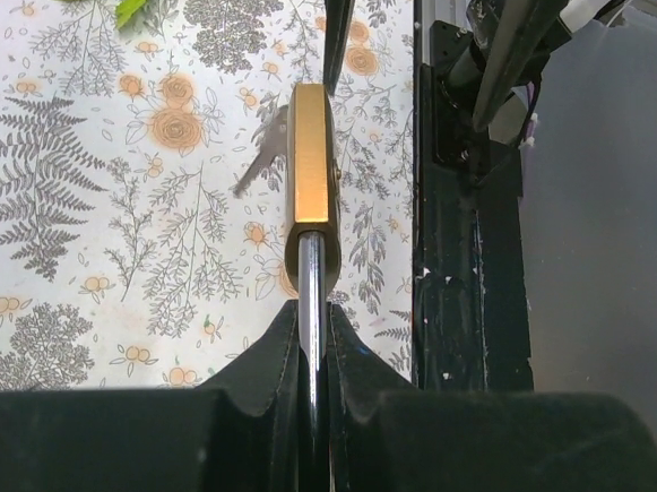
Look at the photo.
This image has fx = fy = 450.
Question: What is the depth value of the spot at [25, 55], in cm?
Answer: 36.9

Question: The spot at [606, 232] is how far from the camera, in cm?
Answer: 53.5

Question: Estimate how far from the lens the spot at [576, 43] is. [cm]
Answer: 64.2

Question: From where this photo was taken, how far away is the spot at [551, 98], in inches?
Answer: 22.9

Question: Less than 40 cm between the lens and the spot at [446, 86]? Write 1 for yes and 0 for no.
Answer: 0

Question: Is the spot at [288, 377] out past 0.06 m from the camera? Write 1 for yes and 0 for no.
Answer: 1

